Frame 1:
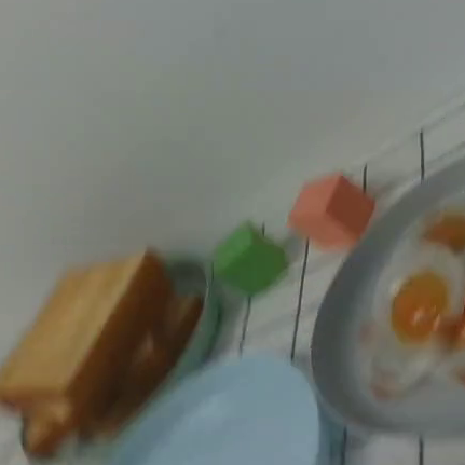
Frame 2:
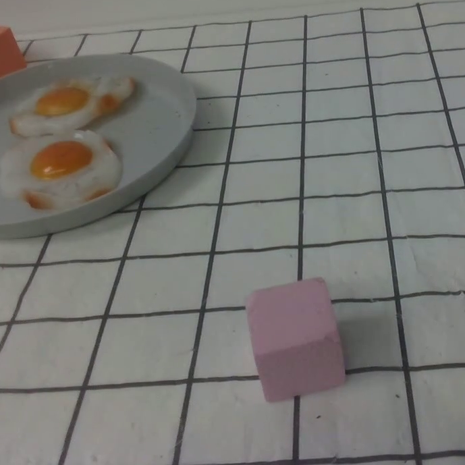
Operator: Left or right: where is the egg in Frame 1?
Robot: Right
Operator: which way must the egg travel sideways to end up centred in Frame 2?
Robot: Right
